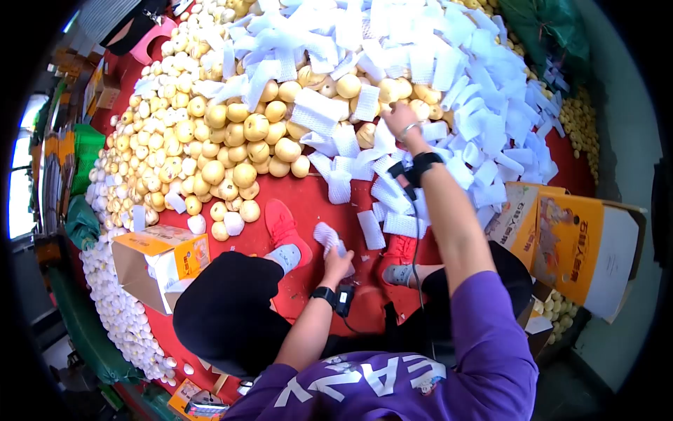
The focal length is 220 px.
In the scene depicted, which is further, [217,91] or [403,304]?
[403,304]

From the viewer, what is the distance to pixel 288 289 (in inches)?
27.52

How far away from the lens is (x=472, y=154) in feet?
1.74

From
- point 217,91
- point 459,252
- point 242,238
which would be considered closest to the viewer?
point 459,252

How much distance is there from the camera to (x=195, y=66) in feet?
1.71

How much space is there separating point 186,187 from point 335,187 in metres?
0.49

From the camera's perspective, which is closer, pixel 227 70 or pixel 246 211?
pixel 227 70

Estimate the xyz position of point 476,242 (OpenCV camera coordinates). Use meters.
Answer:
(0.191, 0.044, 0.257)

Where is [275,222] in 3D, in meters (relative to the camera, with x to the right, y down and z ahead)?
(-0.193, 0.033, 0.620)

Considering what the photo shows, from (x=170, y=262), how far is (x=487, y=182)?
98.9 centimetres

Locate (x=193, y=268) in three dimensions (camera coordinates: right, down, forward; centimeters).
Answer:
(-49.0, 19.0, 58.2)

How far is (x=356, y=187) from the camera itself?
2.130 ft

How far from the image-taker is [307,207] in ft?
2.19

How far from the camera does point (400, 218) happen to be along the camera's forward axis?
1.942ft

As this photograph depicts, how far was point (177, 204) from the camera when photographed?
24.76 inches

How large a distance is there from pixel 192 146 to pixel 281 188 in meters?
0.34

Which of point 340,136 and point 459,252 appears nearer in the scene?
point 459,252

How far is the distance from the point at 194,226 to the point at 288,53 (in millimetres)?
629

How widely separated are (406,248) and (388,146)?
294mm

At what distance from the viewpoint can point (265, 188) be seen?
25.84 inches

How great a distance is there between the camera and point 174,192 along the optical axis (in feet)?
2.02

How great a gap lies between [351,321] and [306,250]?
0.813 feet

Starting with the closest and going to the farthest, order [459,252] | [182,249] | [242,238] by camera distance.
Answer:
[459,252] < [182,249] < [242,238]
